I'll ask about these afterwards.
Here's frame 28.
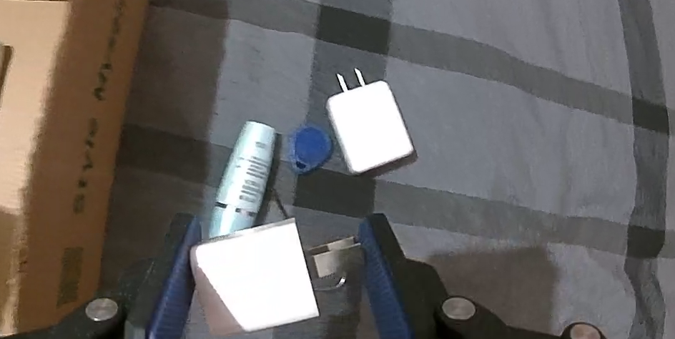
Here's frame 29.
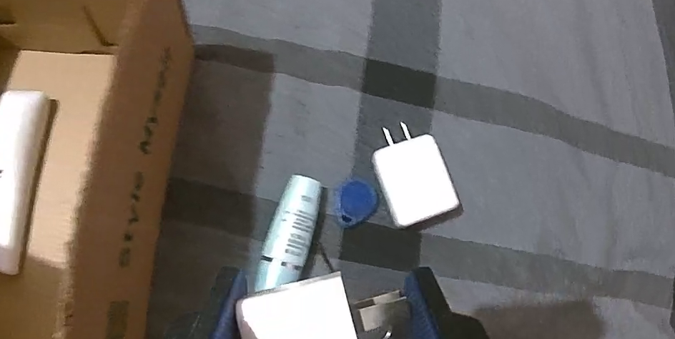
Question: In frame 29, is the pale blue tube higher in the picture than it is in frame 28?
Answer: no

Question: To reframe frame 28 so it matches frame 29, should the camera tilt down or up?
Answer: up

